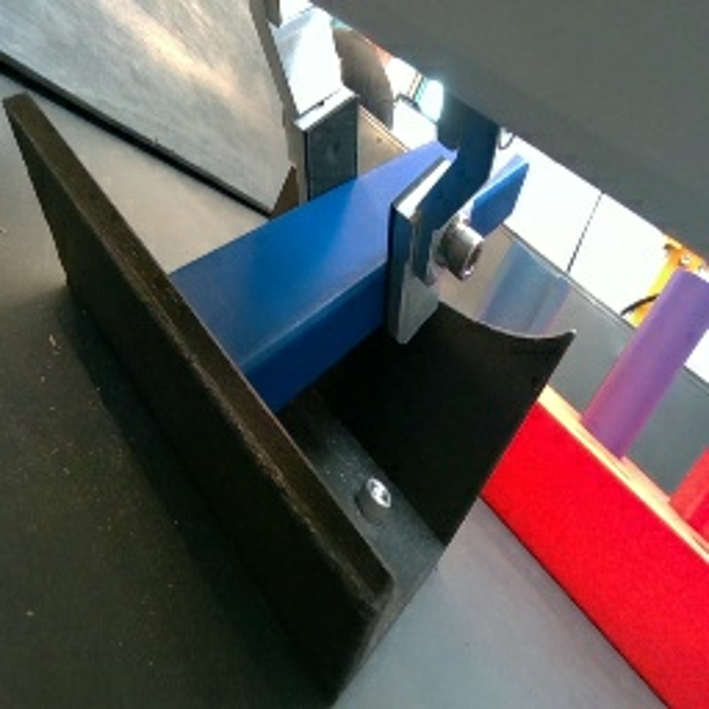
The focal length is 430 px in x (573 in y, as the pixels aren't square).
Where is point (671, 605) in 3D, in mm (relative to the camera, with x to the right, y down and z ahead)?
(146, 85, 192)

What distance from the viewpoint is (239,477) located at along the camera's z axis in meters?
0.08

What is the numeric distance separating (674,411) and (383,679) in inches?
20.46

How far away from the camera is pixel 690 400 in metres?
0.47

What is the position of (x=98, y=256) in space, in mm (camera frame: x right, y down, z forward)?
(-54, -16, 93)

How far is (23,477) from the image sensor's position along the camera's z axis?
0.08m

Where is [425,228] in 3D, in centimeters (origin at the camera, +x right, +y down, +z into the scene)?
(2.0, -2.4, 11.2)

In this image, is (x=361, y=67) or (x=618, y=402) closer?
(x=618, y=402)

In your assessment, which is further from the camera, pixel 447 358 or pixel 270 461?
pixel 447 358

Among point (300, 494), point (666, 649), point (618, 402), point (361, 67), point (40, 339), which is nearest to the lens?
point (300, 494)

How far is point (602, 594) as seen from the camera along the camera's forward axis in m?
0.20

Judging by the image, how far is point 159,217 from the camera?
0.762 feet

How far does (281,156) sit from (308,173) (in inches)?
13.88

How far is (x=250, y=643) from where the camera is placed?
0.279 feet

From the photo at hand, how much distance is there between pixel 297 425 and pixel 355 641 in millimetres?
80

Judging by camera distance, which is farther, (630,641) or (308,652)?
(630,641)

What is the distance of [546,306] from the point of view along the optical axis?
0.25m

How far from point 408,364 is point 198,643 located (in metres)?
0.10

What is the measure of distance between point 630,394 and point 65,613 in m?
0.32

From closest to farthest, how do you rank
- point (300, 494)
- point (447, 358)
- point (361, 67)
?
point (300, 494), point (447, 358), point (361, 67)

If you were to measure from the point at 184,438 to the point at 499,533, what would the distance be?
17.3cm

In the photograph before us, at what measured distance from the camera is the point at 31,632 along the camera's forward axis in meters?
0.06

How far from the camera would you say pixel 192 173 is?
361 millimetres
